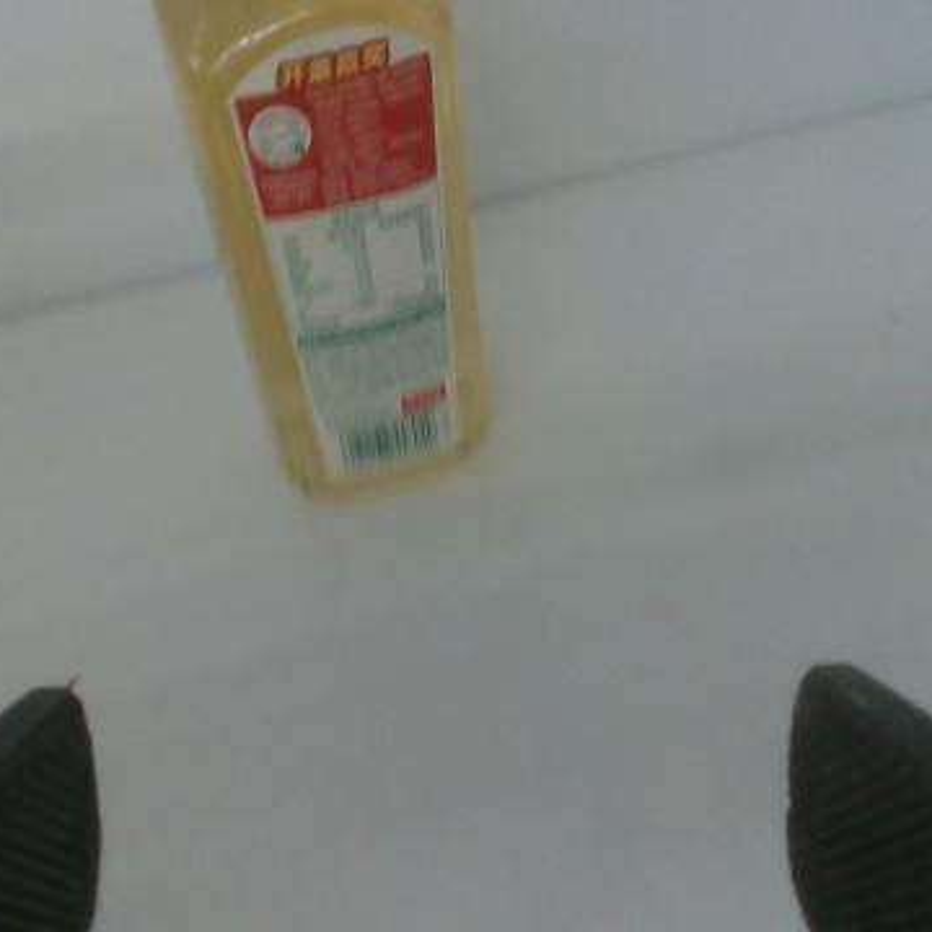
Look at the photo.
Query: The yellow-liquid bottle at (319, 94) closer than 68mm to the fingertips?
Result: No
